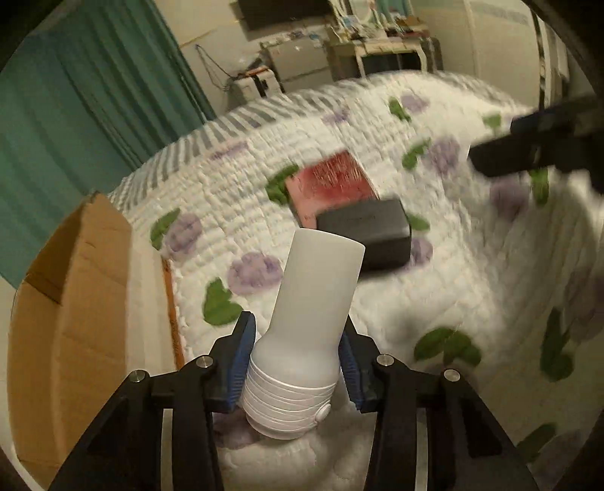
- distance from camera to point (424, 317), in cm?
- Roughly 12.8 centimeters.
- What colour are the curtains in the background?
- Teal green
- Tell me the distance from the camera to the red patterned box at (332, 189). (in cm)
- Roughly 19.3 centimeters.
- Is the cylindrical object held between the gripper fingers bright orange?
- No, it is white.
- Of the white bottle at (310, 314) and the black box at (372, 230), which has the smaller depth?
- The white bottle.
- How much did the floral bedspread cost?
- I can't tell its price from the photo.
